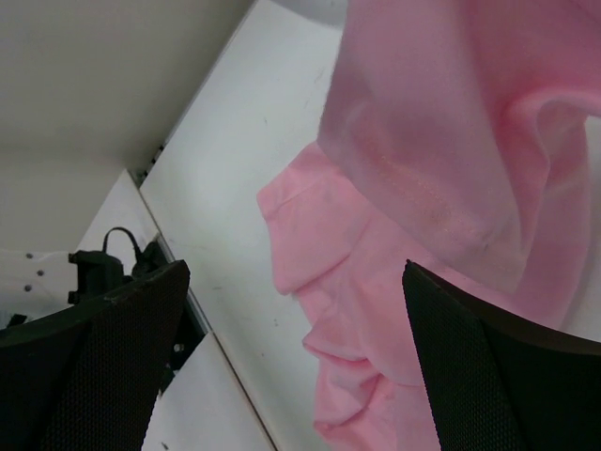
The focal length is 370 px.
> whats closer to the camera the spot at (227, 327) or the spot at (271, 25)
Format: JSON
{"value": "spot at (227, 327)"}
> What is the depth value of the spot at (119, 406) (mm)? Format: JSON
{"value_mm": 97}
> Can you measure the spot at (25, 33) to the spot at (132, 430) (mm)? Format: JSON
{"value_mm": 602}
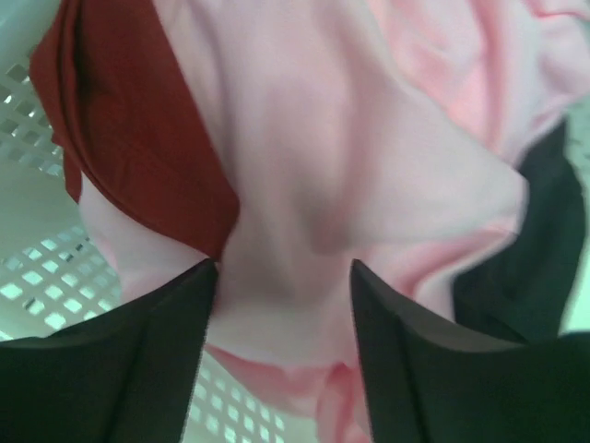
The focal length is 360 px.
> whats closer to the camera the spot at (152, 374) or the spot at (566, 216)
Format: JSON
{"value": "spot at (152, 374)"}
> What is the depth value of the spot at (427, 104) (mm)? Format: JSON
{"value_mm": 145}
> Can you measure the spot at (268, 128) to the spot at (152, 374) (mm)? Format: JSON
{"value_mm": 94}
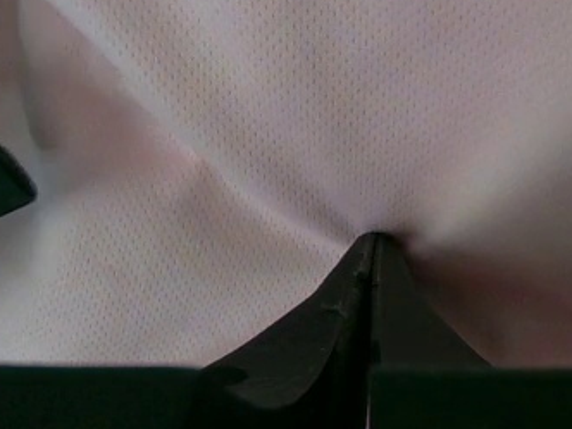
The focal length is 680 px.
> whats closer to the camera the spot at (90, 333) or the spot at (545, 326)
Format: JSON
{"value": "spot at (545, 326)"}
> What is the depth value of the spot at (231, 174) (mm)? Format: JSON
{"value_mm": 141}
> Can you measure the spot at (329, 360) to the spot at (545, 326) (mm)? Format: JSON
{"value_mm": 53}
